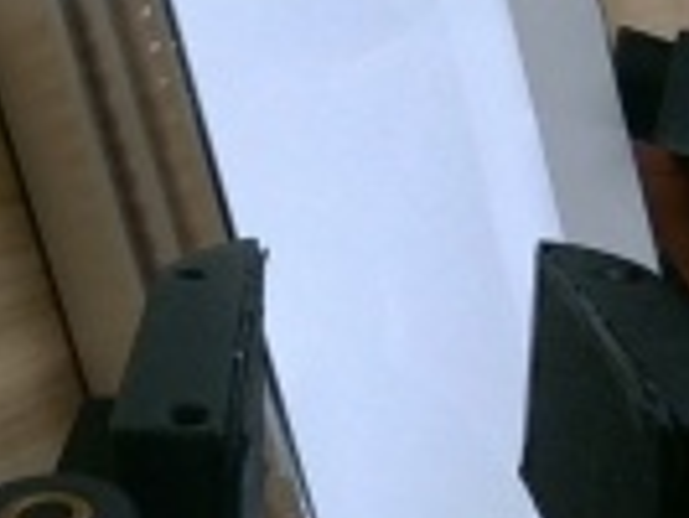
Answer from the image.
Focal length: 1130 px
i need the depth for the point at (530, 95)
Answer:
244 mm
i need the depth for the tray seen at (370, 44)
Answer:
201 mm
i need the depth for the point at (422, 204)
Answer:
208 mm
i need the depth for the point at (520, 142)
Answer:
240 mm
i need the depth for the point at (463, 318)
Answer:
216 mm
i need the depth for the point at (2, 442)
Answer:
124 mm
